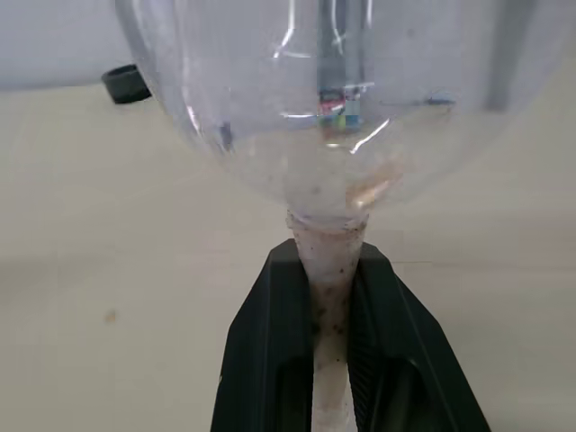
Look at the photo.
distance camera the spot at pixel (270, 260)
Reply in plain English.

In this image, the depth of the spot at pixel (270, 260) is roughly 0.076 metres.

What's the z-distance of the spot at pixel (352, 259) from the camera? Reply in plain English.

The camera's distance to the spot at pixel (352, 259) comes out to 0.070 metres.

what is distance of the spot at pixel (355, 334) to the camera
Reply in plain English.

The camera's distance to the spot at pixel (355, 334) comes out to 0.071 metres.

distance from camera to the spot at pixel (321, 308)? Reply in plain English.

The distance between the lens and the spot at pixel (321, 308) is 0.073 metres.

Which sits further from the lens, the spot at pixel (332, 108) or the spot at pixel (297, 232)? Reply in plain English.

Between the spot at pixel (297, 232) and the spot at pixel (332, 108), the more distant from the lens is the spot at pixel (332, 108).

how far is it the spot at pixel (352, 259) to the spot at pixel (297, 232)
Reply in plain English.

The spot at pixel (352, 259) and the spot at pixel (297, 232) sit about 0.013 metres from each other.

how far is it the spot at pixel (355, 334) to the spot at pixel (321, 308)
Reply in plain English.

The distance from the spot at pixel (355, 334) to the spot at pixel (321, 308) is 0.008 metres.

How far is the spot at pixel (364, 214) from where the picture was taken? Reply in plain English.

Relative to the camera, the spot at pixel (364, 214) sits at a depth of 0.070 metres.

